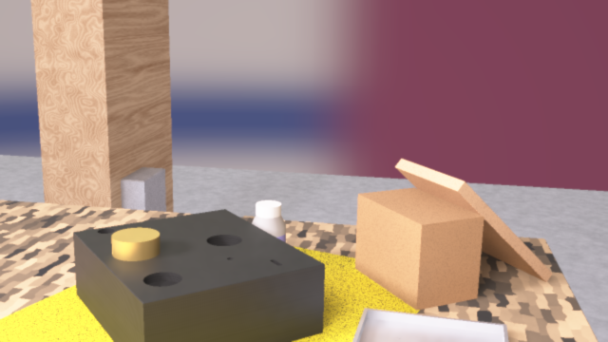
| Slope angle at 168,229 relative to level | 0 degrees |
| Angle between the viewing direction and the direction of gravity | 77 degrees |
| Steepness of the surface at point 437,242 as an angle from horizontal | 90 degrees |
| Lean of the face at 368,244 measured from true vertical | 0 degrees |
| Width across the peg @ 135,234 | 4.7 centimeters |
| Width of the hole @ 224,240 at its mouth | 3.8 centimeters |
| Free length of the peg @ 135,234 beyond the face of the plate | 1.9 centimeters |
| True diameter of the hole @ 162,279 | 3.5 centimeters |
